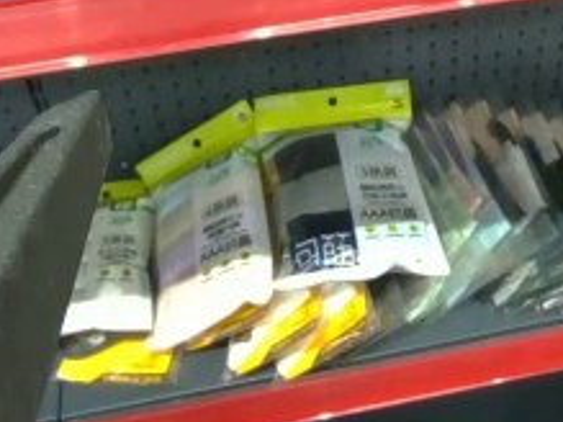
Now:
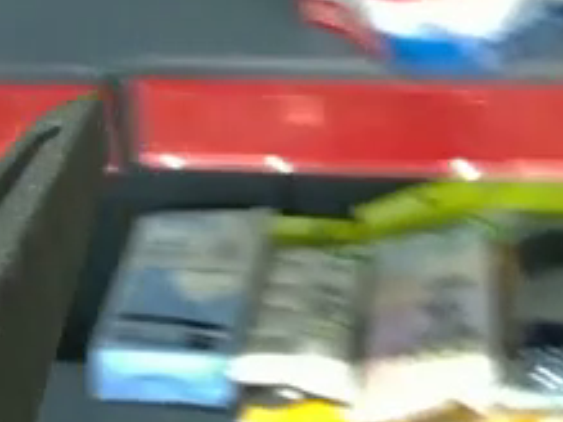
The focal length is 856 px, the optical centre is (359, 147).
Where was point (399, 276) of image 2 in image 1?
[179, 211]
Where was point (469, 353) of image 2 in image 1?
[250, 258]
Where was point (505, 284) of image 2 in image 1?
[268, 192]
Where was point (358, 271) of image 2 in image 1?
[144, 218]
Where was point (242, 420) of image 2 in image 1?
[60, 373]
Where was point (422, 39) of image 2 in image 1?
out of view
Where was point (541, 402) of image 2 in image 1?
[313, 280]
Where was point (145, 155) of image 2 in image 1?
out of view
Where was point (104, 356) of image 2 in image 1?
out of view
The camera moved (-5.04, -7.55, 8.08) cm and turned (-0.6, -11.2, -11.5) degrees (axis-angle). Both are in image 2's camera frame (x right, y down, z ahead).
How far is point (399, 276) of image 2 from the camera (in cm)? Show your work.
Match in image 1: (179, 211)
Lens distortion: small
Corrected for the turn = (179, 211) rotated by (0.6, 11.2, 11.5) degrees = (340, 181)
Shift in y = 181 - 276 = -95 px
Pixels from centre = 181 - 147 = 34 px
Depth = (focal length * move down - pixels from centre * move ahead) / shift = (856 * (-7.55) - 34 * 8.08) / (-95) = (-6462.8 - 274.72) / (-95) = -6737.52 / (-95) = 70.9 cm
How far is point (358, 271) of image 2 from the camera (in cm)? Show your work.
Match in image 1: (144, 218)
Lens distortion: small
Corrected for the turn = (144, 218) rotated by (0.6, 11.2, 11.5) degrees = (306, 181)
Shift in y = 181 - 271 = -90 px
Pixels from centre = 181 - 147 = 34 px
Depth = (focal length * move down - pixels from centre * move ahead) / shift = (856 * (-7.55) - 34 * 8.08) / (-90) = (-6462.8 - 274.72) / (-90) = -6737.52 / (-90) = 74.9 cm
